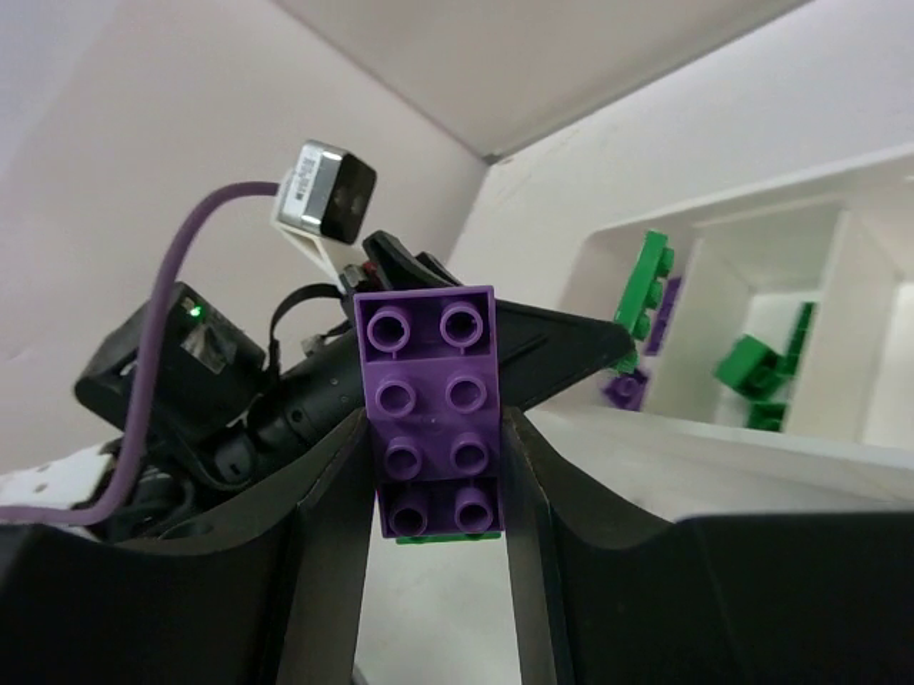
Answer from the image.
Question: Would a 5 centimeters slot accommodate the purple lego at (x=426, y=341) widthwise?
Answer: yes

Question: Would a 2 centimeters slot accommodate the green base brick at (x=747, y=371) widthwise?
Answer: no

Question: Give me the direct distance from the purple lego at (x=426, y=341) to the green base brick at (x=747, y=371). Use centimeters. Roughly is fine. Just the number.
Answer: 26

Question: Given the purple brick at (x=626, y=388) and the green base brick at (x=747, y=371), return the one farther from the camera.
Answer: purple brick

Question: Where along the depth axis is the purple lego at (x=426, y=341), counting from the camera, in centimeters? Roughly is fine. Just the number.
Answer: 13

